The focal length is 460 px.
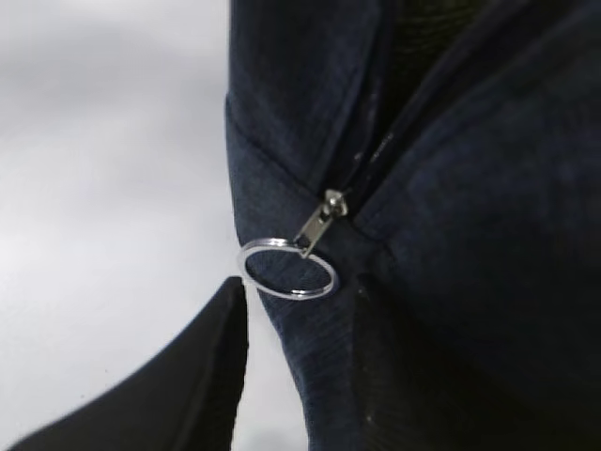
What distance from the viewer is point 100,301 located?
19.2cm

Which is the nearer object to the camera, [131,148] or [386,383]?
[386,383]

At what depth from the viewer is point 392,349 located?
0.083 metres

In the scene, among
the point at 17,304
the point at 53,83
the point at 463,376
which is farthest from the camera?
the point at 53,83

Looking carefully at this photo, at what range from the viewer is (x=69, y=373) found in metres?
0.176

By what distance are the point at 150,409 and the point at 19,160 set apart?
19.8 cm

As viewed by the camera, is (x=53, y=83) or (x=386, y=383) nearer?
(x=386, y=383)

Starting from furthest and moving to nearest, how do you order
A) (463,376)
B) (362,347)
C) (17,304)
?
(17,304) > (362,347) > (463,376)

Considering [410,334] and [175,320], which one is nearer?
[410,334]

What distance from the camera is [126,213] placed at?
0.214 m

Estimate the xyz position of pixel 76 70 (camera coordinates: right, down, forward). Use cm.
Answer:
(-12.3, -7.5, 25.2)

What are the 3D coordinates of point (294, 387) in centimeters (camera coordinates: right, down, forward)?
(-0.3, 7.1, 18.3)

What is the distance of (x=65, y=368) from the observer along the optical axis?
0.177 m

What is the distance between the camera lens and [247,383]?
0.599ft

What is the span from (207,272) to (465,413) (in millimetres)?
155

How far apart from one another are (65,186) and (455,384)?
201 millimetres

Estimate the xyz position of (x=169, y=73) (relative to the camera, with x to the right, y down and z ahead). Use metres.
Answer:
(-0.075, -0.076, 0.260)

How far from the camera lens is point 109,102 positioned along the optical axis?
24.4 centimetres

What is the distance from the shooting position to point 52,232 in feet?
0.670

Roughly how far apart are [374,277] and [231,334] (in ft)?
0.127

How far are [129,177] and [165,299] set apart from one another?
0.066 metres

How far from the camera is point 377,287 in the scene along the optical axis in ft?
0.354

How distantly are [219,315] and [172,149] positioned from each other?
157 millimetres
